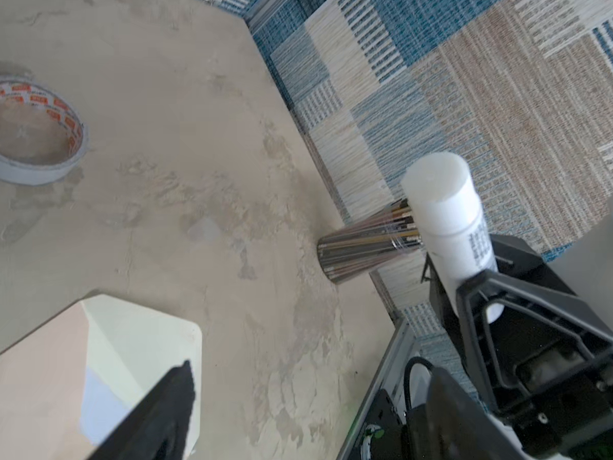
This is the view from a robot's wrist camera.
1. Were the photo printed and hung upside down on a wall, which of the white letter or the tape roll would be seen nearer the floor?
The tape roll.
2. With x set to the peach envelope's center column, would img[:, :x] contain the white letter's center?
No.
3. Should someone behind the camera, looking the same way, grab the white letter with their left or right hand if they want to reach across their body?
Right.
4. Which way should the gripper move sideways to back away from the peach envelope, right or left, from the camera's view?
Right.
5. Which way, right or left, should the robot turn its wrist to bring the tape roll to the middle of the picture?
Left.
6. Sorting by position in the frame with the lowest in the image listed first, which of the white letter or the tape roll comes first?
The white letter.
